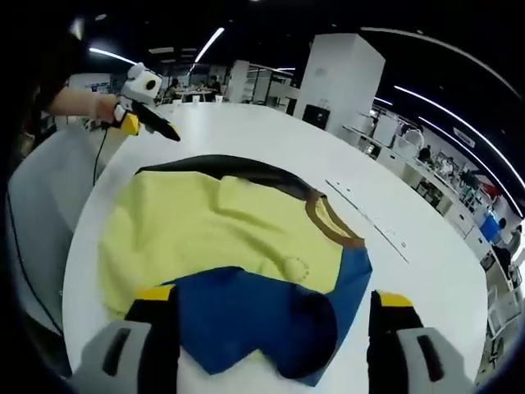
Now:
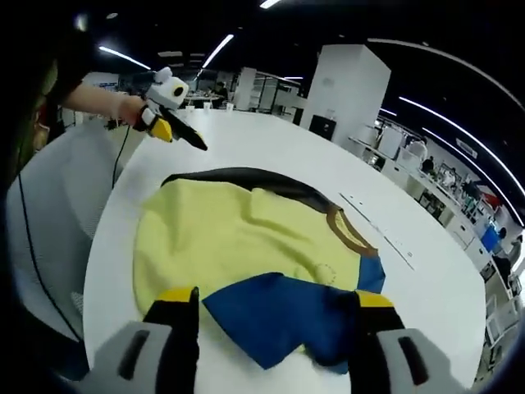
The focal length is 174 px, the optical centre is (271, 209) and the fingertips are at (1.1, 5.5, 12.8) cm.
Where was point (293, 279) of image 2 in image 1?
[254, 275]
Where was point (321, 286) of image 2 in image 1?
[287, 283]
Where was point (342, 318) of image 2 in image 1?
[309, 322]
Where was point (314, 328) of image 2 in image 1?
[274, 332]
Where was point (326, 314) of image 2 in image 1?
[290, 317]
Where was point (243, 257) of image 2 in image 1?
[205, 251]
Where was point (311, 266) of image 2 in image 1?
[278, 259]
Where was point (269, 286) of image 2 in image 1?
[225, 283]
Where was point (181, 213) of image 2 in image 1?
[146, 206]
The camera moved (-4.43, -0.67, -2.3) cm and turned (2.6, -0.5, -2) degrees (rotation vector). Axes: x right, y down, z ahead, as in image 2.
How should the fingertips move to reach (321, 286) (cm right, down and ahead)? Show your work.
In image 1: (287, 283)
Lens distortion: too large to triangulate
Depth ≈ 18.5 cm
Right of the camera ≈ 5.8 cm
Down from the camera ≈ 9.1 cm
From the fingertips = (right, down, depth) - fingertips = (5.8, 9.1, 18.5) - (1.1, 5.5, 12.8) = (4.7, 3.6, 5.7) cm
Would closing now pinch that exact spot? no
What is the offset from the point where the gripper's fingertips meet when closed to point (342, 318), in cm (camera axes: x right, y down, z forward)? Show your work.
In image 1: (309, 322)
Lens distortion: too large to triangulate
Depth ≈ 15.4 cm
Right of the camera ≈ 7.9 cm
Down from the camera ≈ 12.2 cm
From the fingertips = (right, down, depth) - fingertips = (7.9, 12.2, 15.4) - (1.1, 5.5, 12.8) = (6.8, 6.7, 2.6) cm
Would closing now pinch that exact spot? no
